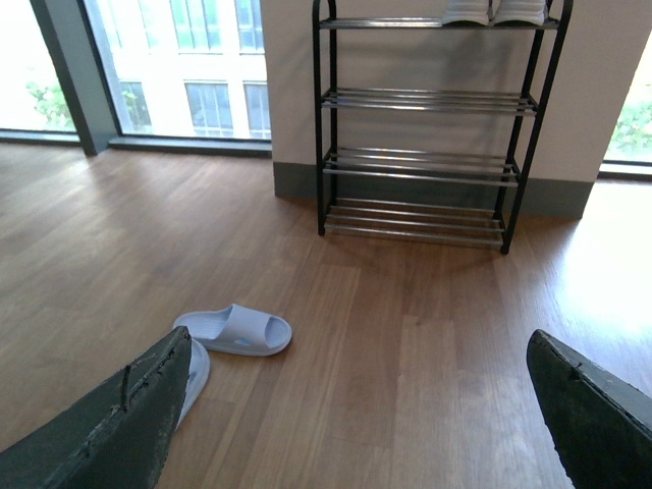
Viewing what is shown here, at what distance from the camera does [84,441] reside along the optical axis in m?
0.062

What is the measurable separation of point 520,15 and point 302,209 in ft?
2.477

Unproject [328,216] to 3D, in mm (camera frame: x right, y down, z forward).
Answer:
(7, -98, 1211)

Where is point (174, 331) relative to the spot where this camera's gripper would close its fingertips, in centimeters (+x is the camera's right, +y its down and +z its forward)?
(-4.2, -0.4, -0.9)

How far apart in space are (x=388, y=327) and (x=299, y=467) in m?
0.331

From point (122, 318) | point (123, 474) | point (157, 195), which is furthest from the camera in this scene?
point (157, 195)

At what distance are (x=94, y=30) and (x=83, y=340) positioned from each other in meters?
1.374

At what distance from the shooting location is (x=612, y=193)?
54.73 inches

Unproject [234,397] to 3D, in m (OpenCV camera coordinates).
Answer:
(-0.158, 0.256, 0.697)

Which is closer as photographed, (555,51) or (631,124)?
(555,51)

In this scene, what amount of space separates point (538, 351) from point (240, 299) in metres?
0.851

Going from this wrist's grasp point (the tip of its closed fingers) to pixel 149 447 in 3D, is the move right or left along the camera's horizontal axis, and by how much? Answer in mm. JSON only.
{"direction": "left", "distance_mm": 43}

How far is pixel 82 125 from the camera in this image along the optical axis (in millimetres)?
1655

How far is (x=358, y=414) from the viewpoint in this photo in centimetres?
66.7

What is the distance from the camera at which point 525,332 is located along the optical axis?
2.661 feet

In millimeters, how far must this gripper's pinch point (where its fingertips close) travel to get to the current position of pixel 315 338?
726

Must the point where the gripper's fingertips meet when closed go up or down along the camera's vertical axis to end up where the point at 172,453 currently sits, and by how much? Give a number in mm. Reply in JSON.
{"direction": "down", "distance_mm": 290}

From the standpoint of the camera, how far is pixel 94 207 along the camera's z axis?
1290 millimetres

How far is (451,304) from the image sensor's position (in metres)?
0.890

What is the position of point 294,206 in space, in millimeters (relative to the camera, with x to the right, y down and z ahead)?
(-100, -138, 1300)

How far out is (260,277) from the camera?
97.2cm

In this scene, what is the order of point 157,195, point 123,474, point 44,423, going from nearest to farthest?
point 123,474 < point 44,423 < point 157,195

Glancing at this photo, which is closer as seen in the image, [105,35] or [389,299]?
[389,299]

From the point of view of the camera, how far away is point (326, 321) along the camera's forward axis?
2.778 feet

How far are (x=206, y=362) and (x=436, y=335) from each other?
1.471 ft

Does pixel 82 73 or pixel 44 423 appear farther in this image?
pixel 82 73

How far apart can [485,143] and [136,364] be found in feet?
3.928
